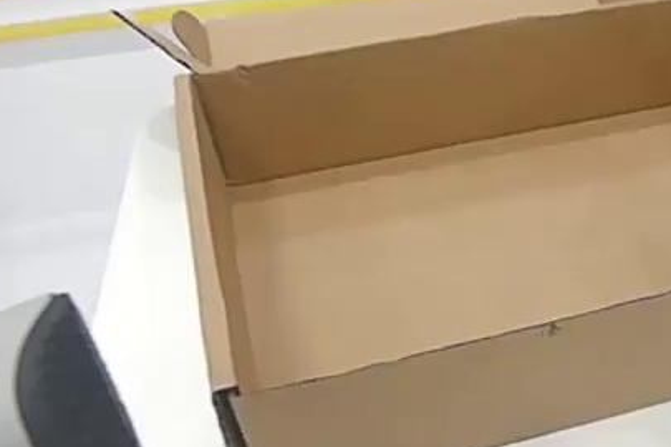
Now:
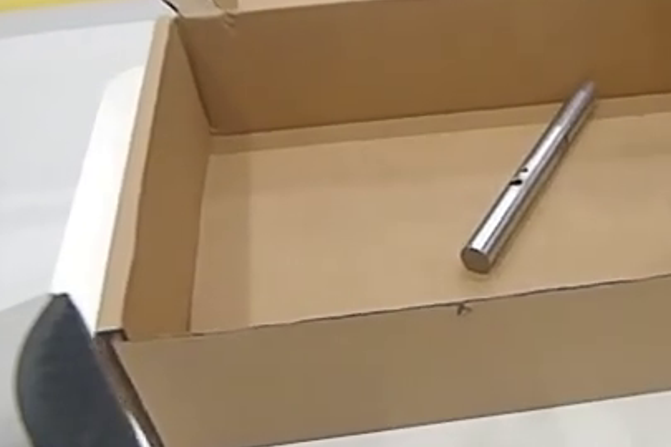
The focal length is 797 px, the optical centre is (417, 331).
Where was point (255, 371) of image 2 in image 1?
[299, 418]
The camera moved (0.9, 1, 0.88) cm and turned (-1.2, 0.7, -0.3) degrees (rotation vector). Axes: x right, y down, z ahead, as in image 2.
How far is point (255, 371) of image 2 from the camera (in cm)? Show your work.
In image 1: (299, 418)
Lens distortion: small
With the camera's turn undone = (299, 418) rotated by (1.2, -0.7, 0.3) degrees = (289, 401)
Parallax in x = 289 - 255 = 34 px
Pixels from centre = 289 - 417 = -128 px
Depth = (focal length · move right - pixels from centre · move ahead) / parallax = (797 · 0.9 - (-128) · 0.88) / 34 = (717.3 - (-112.64)) / 34 = 829.94 / 34 = 24.4 cm
